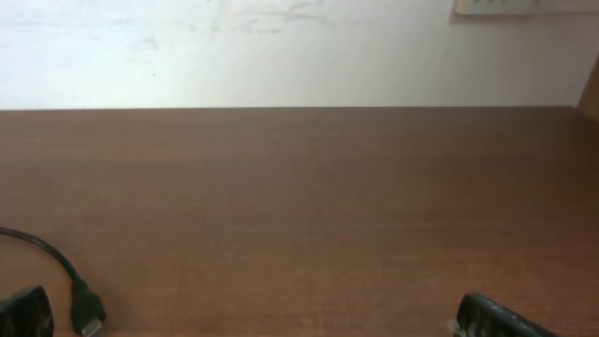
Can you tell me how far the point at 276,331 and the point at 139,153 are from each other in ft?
0.976

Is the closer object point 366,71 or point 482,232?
point 482,232

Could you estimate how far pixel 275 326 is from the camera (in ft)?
0.973

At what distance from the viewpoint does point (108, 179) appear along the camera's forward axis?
43.9 cm

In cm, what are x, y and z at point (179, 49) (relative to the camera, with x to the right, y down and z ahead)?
(-17.0, -16.9, 57.5)

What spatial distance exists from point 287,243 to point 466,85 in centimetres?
45.0

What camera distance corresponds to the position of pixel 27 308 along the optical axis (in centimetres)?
8.1

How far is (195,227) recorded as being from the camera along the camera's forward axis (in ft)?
1.251

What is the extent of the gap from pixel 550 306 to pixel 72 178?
0.459 metres

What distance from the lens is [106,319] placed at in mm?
285

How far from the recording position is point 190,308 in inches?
11.87

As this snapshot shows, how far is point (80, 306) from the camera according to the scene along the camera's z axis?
27.8cm

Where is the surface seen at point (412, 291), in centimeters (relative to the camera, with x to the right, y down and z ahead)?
(8.8, 9.6, 33.8)

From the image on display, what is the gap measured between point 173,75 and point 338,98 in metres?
0.251

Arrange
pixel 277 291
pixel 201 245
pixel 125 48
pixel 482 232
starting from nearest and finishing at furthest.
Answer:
pixel 277 291
pixel 201 245
pixel 482 232
pixel 125 48

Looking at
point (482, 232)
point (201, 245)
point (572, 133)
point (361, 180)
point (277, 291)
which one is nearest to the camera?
point (277, 291)

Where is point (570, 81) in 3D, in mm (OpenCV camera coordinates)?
(424, -138, 702)

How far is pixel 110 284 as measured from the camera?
12.27 inches

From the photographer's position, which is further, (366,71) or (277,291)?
(366,71)

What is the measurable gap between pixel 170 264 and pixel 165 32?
1.170 ft

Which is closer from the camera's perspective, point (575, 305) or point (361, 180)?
point (575, 305)

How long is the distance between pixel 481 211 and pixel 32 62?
23.55 inches

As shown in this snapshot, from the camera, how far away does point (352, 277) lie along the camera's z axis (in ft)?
1.135
